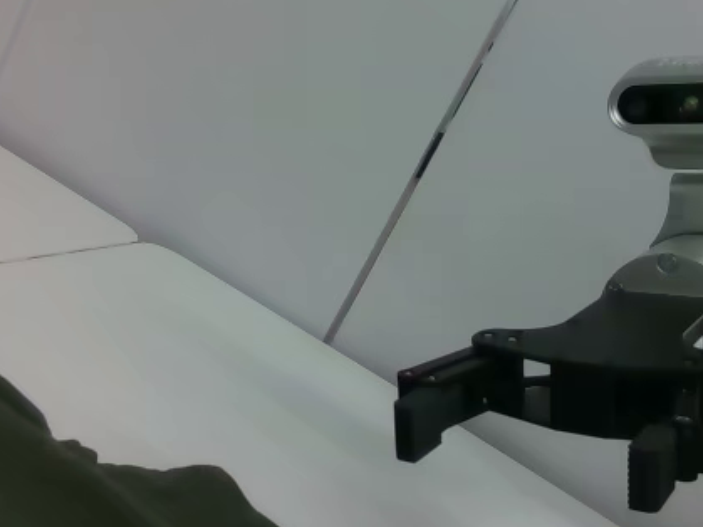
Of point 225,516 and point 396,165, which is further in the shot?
point 396,165

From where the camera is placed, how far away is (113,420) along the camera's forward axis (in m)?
0.533

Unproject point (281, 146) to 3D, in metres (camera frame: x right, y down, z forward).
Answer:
(-0.055, -0.091, 0.795)

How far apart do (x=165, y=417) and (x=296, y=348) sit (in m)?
0.214

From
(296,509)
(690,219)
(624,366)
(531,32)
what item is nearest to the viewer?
(624,366)

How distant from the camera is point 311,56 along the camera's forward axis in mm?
780

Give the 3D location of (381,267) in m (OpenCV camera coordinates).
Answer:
(0.023, 0.003, 0.787)

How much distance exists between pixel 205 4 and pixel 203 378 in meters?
0.319

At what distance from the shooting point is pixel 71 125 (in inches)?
33.02

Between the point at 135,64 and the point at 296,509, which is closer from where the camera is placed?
the point at 296,509

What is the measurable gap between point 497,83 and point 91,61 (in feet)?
1.075

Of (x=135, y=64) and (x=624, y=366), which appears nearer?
(x=624, y=366)

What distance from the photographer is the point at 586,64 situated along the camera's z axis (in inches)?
28.73

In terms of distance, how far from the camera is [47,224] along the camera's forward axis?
0.743 m

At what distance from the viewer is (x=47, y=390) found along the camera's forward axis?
1.733ft

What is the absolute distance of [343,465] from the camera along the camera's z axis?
2.028 ft

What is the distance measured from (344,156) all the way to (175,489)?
0.359m

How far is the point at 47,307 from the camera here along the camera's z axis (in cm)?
61.7

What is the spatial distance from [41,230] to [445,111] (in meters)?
0.305

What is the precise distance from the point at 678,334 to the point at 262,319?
1.518ft

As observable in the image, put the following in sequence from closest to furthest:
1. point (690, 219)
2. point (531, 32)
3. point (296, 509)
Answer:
point (690, 219) → point (296, 509) → point (531, 32)

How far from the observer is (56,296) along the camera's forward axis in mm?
637

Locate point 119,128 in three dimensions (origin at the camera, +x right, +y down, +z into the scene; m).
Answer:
(-0.187, -0.110, 0.828)
